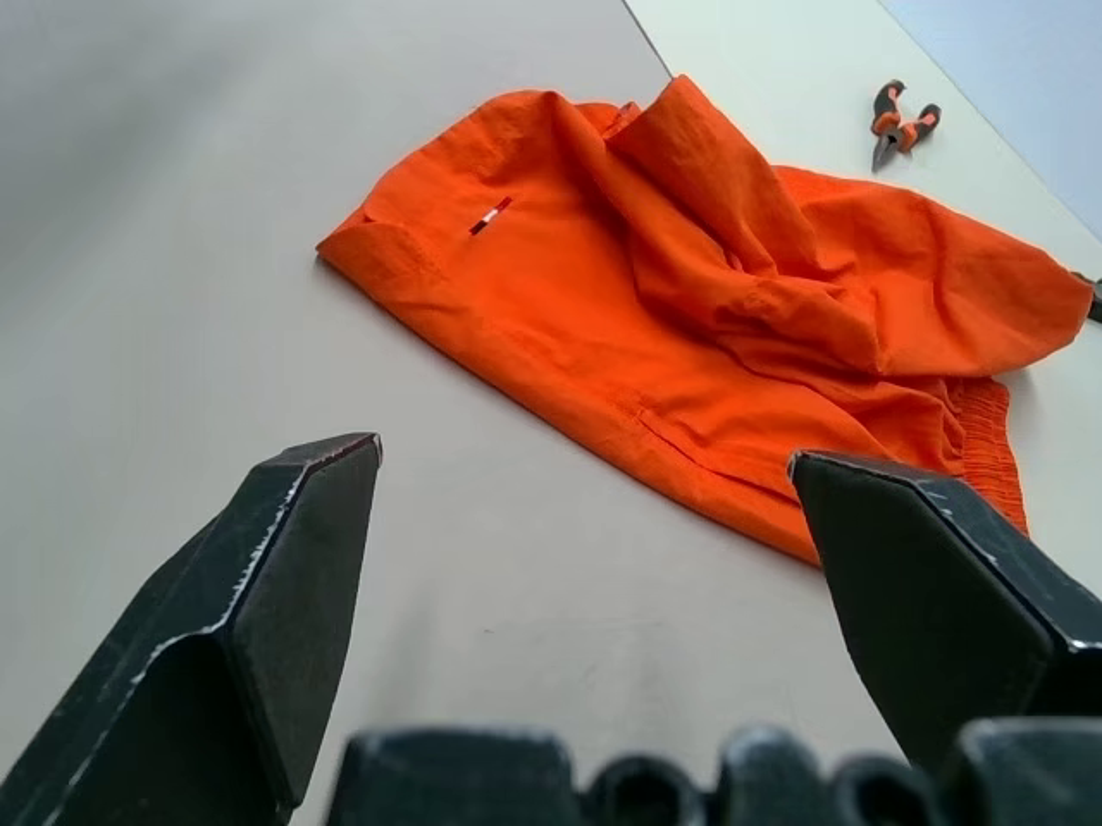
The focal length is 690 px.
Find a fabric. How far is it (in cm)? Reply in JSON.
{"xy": [710, 310], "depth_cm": 29.6}
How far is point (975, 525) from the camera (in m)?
0.068
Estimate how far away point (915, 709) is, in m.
0.074
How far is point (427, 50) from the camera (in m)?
0.394
